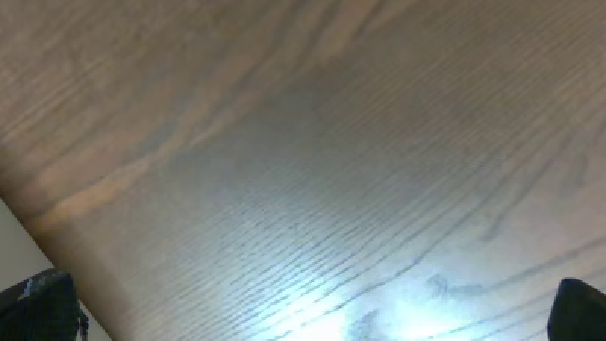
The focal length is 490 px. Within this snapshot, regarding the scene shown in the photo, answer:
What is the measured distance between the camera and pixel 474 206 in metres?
0.363

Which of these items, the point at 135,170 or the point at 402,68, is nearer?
the point at 402,68

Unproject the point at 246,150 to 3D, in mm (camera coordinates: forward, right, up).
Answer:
(358, -41, 15)

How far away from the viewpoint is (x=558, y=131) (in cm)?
34.7

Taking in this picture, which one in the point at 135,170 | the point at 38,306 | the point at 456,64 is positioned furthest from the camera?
the point at 135,170

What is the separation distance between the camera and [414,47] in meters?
0.336

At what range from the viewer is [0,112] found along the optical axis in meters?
0.356

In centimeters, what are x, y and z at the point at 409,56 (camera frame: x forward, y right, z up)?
(33.8, 7.5, 7.9)

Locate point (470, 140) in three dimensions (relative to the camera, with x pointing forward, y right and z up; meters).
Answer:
(0.351, 0.120, 0.022)

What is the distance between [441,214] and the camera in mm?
365

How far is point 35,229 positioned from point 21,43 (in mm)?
140

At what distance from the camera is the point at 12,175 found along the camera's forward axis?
0.368m

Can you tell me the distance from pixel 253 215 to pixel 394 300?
126mm

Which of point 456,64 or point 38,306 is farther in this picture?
point 456,64

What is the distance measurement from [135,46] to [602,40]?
0.326 metres

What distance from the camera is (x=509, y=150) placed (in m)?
0.352

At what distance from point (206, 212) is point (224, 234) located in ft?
0.069

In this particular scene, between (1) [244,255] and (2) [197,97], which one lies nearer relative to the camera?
(2) [197,97]

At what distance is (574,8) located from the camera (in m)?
0.326

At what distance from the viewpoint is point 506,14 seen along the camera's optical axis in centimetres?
32.8

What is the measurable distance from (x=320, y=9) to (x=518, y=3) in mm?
136

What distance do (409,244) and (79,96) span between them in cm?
26.5

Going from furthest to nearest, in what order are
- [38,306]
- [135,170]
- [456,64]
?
[135,170], [456,64], [38,306]
